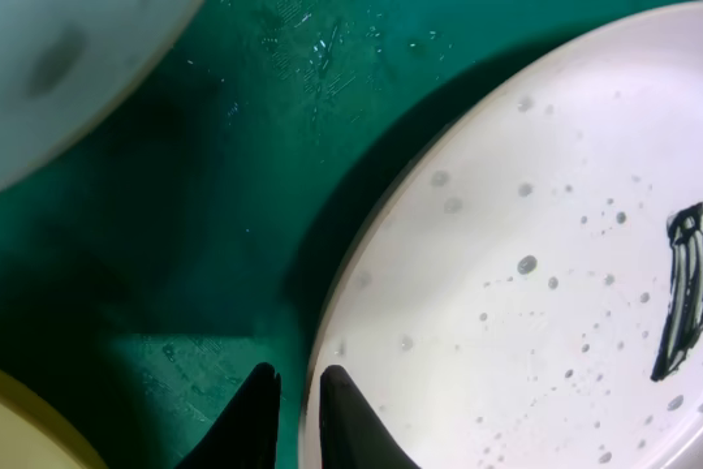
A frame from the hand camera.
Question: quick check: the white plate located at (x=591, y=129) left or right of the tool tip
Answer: right

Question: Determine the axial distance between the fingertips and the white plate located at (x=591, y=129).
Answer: about 3.7 cm

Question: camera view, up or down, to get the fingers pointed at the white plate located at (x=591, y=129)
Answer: up

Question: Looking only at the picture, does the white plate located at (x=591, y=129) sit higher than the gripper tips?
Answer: yes

